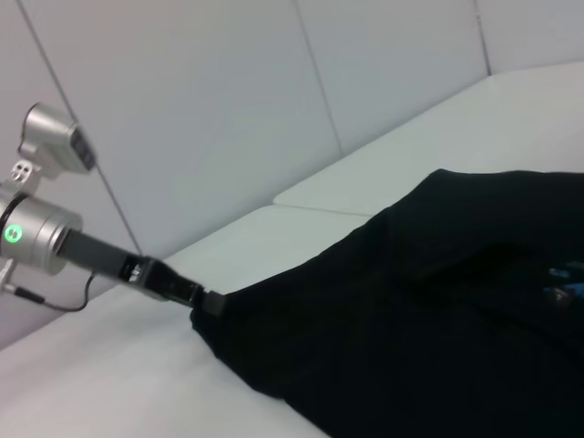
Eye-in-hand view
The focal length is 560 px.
Operator: Which lies at the greater depth: the point at (148,24) or the point at (471,241)? Use a full sentence.
Robot: Comparing how far the point at (148,24) and the point at (471,241) are from the camera, the farther is the point at (148,24).
Operator: how far away is the point at (326,255) from the camera in this shot
Use mm. Use a full sentence.
Robot: From where the picture was taken, the point at (326,255) is about 606 mm away.
Operator: Is the point at (516,116) less than 1000 mm away from where the picture was taken? Answer yes or no.
Robot: Yes.
